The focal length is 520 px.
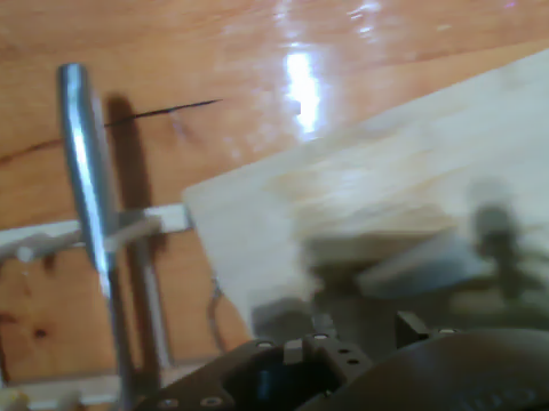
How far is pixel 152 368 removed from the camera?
1.220 ft

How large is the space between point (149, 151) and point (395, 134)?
0.170 metres

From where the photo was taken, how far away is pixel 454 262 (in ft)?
1.114

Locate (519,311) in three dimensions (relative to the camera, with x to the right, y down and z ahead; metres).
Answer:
(0.160, 0.069, 0.338)

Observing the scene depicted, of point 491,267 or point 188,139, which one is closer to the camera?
point 491,267

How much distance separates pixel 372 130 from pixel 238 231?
11.3 cm

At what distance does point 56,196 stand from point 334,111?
206 millimetres

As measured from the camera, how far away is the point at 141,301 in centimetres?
37.1

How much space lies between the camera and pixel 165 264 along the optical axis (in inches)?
14.58

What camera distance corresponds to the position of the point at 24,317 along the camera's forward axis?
379 mm

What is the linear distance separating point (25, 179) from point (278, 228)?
18.5cm

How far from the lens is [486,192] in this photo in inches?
13.26

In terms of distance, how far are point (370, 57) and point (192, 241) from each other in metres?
0.177

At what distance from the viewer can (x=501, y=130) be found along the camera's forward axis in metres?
0.335

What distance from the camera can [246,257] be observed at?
34.9 centimetres

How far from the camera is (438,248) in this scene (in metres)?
0.340

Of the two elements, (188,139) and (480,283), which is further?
(188,139)

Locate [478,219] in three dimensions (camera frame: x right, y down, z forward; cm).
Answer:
(13.3, 0.9, 33.8)

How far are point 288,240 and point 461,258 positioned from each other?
0.114 metres

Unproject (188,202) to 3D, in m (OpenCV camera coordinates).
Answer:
(-0.059, -0.002, 0.351)

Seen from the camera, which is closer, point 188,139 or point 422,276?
point 422,276
